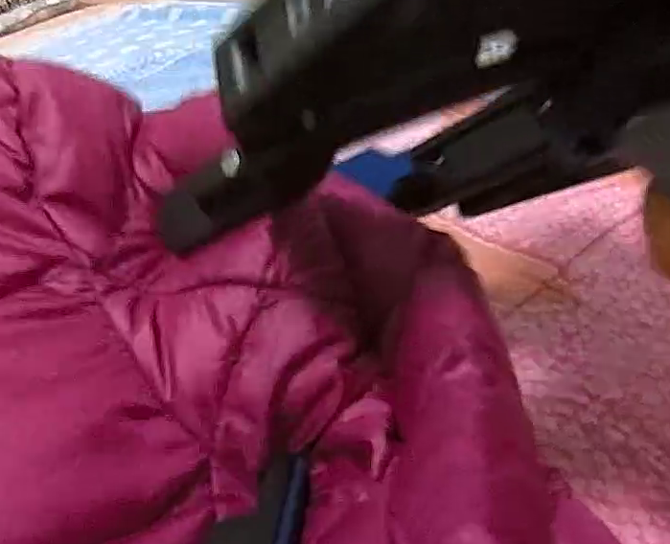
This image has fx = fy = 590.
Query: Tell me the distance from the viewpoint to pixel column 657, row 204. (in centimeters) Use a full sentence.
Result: Looking through the camera, pixel column 657, row 204 is about 10.7 centimeters away.
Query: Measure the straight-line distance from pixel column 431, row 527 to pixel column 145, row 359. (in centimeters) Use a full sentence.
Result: Measured point to point, pixel column 431, row 527 and pixel column 145, row 359 are 7.2 centimeters apart.
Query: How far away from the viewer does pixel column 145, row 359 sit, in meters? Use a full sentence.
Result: The camera is separated from pixel column 145, row 359 by 0.120 meters.
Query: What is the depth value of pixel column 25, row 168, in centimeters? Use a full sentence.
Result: In camera coordinates, pixel column 25, row 168 has a depth of 13.0 centimeters.
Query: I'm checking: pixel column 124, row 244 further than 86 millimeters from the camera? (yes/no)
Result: yes
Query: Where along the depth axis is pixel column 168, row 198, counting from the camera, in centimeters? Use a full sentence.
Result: The range from the camera to pixel column 168, row 198 is 12.5 centimeters.
